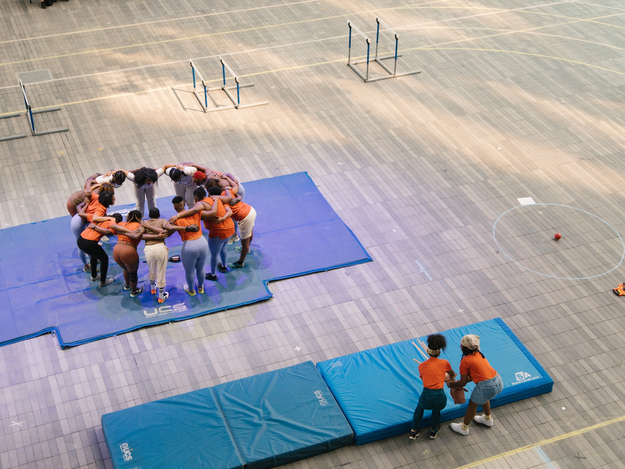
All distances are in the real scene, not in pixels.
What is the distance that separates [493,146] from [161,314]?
7.26 meters

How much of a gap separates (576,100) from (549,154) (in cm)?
237

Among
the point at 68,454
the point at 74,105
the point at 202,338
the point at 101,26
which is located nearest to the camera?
the point at 68,454

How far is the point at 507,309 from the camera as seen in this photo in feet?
31.2

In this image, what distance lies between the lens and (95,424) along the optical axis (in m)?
7.81

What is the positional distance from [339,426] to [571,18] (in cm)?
1421

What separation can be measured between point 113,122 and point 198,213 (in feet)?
17.3

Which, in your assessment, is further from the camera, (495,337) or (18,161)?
(18,161)

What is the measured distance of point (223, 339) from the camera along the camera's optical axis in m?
8.92

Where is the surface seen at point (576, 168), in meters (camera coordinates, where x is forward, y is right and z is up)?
(12.40, 4.91, 1.23)

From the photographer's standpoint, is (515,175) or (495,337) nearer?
(495,337)

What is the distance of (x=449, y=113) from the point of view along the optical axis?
13795 mm

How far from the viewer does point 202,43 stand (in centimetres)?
1585

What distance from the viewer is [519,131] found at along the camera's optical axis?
1334 centimetres

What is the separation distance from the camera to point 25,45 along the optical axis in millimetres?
15516

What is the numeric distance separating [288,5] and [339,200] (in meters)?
8.44

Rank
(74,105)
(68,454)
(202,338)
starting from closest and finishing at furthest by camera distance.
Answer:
(68,454)
(202,338)
(74,105)

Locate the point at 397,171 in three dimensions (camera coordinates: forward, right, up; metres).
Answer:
(12.18, 1.55, 1.15)

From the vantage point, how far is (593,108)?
1408 cm

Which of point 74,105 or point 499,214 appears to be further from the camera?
point 74,105

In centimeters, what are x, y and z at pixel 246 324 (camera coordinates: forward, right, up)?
(915, -90, -123)

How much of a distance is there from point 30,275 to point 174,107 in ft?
17.4

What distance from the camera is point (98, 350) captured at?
8.68 m
